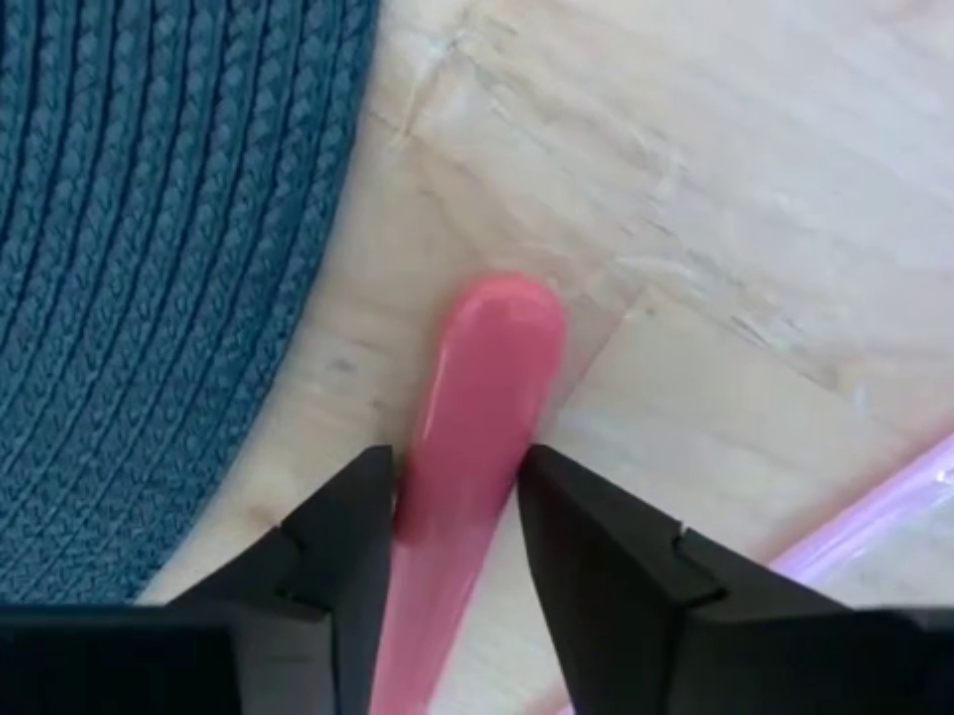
If the image were flipped horizontally, which would be further left, the pink utensil near column 479, row 376 or the pink straw near column 903, row 497?
A. the pink straw
B. the pink utensil
A
In pixel coordinates, is x of the pink utensil near column 479, row 376 minus x of the pink straw near column 903, row 497 positive or negative?
A. negative
B. positive
A
In pixel coordinates with the origin at the top-left and y increasing downward, which has the larger y value: the pink utensil near column 479, row 376 or the pink straw near column 903, row 497?
A. the pink straw
B. the pink utensil
A
